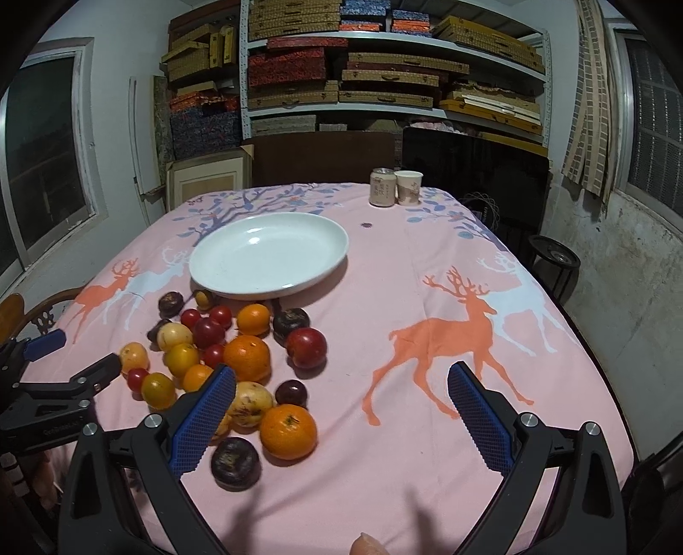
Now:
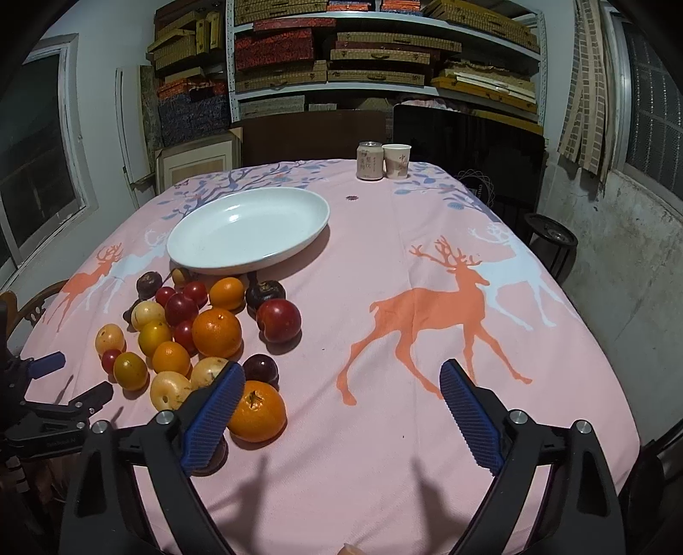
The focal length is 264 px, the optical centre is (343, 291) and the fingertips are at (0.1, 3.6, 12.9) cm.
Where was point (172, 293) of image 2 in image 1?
[199, 317]
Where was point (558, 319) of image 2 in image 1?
[560, 346]
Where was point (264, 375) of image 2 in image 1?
[297, 399]
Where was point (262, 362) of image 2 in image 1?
[295, 387]
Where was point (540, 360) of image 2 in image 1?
[543, 384]
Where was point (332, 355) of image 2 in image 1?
[356, 381]
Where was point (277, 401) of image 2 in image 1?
[311, 423]
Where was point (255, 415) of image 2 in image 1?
[293, 435]
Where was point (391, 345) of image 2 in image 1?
[409, 371]
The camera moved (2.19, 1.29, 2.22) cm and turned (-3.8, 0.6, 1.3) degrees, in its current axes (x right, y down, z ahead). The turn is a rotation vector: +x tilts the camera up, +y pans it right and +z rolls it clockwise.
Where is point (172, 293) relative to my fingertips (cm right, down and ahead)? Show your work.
Match in image 1: (199, 317)
Lens distortion: too large to triangulate
Estimated depth: about 26.3 cm
Right of the camera: about -20.1 cm
Down from the camera: about 0.3 cm
From the fingertips = (right, down, depth) - fingertips = (-20.1, 0.3, 26.3) - (0.1, 3.6, 12.9) = (-20.2, -3.3, 13.4) cm
Between the fingers? no
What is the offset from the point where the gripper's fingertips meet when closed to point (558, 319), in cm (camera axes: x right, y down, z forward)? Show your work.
Match in image 1: (560, 346)
Lens distortion: too large to triangulate
Estimated depth: about 23.0 cm
Right of the camera: about 25.1 cm
Down from the camera: about 3.4 cm
From the fingertips = (right, down, depth) - fingertips = (25.1, 3.4, 23.0) - (0.1, 3.6, 12.9) = (25.0, -0.2, 10.1) cm
Between the fingers? no
